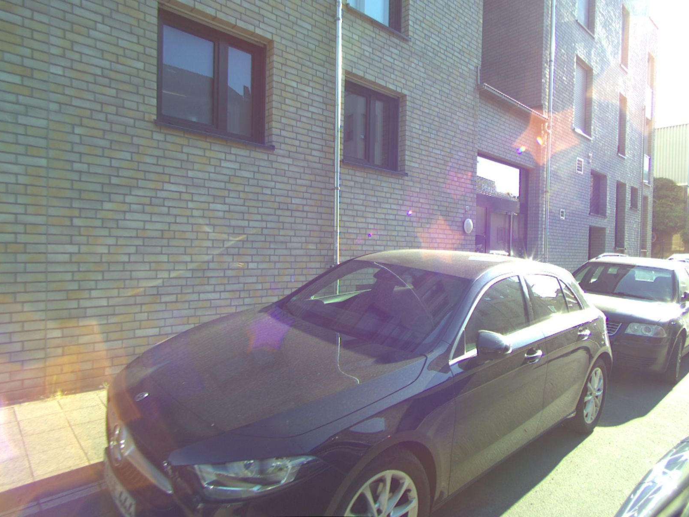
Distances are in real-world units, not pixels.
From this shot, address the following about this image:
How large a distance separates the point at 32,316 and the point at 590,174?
13.8 meters

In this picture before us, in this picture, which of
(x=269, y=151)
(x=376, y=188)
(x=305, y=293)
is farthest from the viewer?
(x=376, y=188)

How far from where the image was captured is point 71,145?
12.2 ft

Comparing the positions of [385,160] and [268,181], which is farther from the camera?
[385,160]

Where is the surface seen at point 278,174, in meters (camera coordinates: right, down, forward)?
(-0.82, -1.00, 5.26)

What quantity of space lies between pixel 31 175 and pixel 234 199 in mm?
1938

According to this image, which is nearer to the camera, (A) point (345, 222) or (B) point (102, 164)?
(B) point (102, 164)

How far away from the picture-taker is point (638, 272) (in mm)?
7906

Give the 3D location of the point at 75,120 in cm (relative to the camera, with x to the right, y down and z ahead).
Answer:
(-244, -120, 375)

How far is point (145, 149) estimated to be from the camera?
415 centimetres

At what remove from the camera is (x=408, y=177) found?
23.2ft

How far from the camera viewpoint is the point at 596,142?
42.8ft

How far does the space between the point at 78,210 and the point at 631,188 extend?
17.5m

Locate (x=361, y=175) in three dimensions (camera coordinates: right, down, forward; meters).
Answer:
(0.24, -1.17, 6.26)

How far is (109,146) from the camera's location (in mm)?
3933

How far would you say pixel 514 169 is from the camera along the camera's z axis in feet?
42.0

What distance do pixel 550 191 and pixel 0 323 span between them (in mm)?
11083

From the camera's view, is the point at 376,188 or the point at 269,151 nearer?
the point at 269,151

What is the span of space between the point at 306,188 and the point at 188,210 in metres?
1.66

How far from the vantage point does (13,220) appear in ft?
11.3

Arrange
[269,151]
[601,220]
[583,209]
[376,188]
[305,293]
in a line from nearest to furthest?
1. [305,293]
2. [269,151]
3. [376,188]
4. [583,209]
5. [601,220]

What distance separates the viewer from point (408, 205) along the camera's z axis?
7.05 m

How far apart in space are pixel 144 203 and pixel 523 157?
28.4ft
